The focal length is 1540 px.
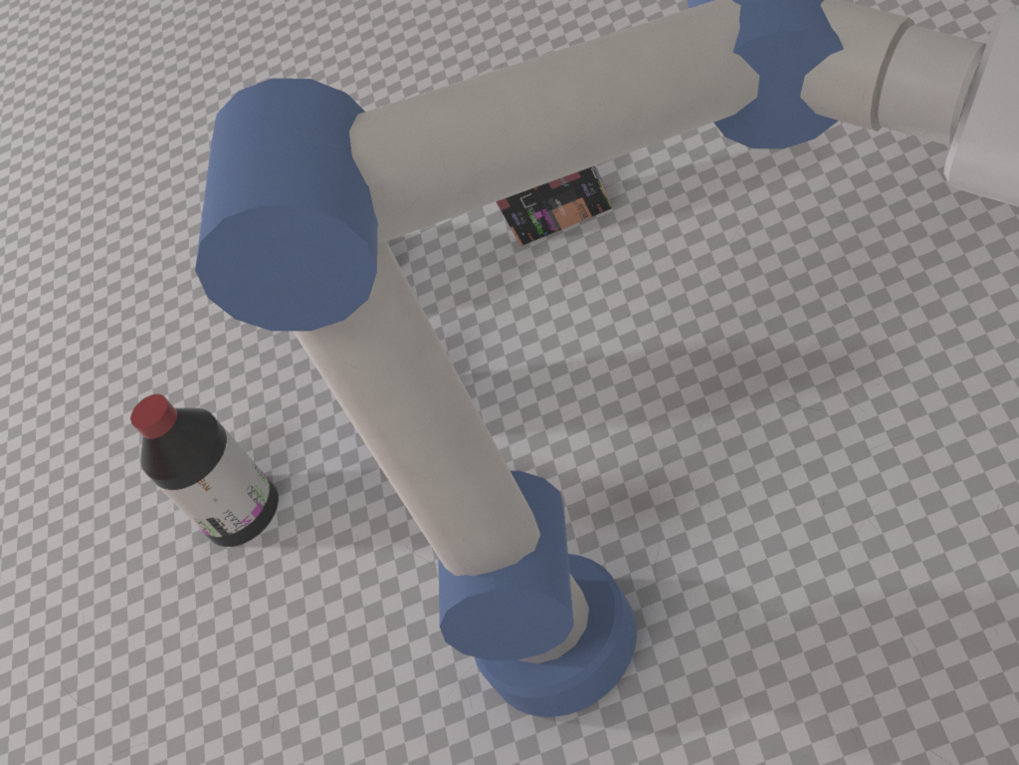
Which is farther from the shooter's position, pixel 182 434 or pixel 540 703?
pixel 182 434

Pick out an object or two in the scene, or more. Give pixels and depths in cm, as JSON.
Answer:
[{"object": "bottle", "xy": [204, 471], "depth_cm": 110.0}]

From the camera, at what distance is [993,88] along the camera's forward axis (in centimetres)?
75.6

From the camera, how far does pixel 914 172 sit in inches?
44.50

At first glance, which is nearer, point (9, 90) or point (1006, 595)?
point (1006, 595)

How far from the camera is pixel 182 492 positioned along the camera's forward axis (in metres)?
1.108

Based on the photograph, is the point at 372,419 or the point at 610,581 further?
the point at 610,581

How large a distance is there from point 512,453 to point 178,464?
0.239 metres

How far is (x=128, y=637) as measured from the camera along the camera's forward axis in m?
1.146

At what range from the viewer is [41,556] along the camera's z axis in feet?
4.057

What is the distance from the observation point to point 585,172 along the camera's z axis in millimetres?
1198

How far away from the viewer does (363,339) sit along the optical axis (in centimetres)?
72.4

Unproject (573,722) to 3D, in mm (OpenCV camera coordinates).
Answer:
(40, 212, 958)

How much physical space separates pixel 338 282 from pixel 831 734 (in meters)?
0.419

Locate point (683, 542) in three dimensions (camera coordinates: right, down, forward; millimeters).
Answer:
(114, 105, 1009)

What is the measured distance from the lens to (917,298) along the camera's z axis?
1059 millimetres

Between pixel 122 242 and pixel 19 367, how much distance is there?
0.507 feet

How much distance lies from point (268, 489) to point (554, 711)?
31.9 cm
